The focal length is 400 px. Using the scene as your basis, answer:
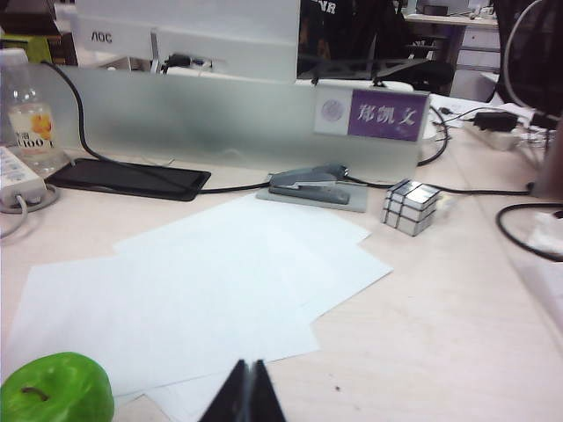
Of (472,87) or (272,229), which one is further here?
(472,87)

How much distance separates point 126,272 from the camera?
490 millimetres

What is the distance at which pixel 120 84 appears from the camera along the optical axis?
0.726 m

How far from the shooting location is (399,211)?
58.7cm

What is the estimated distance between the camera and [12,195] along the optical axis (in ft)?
1.911

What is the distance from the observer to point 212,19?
30.95 inches

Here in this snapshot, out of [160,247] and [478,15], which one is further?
[478,15]

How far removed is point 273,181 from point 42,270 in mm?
349

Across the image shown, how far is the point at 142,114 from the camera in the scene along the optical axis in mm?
752

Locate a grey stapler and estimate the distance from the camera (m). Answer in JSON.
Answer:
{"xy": [309, 186], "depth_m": 0.666}

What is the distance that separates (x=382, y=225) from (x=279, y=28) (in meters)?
0.425

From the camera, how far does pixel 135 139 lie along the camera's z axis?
0.780m

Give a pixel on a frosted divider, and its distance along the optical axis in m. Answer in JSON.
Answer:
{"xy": [237, 123], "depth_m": 0.730}

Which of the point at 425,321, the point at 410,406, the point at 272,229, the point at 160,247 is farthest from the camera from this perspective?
the point at 272,229

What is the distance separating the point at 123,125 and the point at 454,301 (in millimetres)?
646

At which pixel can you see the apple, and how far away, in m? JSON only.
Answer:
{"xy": [54, 389], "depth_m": 0.280}

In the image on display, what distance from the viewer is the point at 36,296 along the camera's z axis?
448 mm

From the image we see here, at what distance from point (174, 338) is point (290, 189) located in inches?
12.97

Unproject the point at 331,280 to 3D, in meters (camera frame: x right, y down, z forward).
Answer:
(0.055, 0.087, 0.493)

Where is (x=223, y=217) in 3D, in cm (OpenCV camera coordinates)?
(-9.7, 1.2, 60.8)
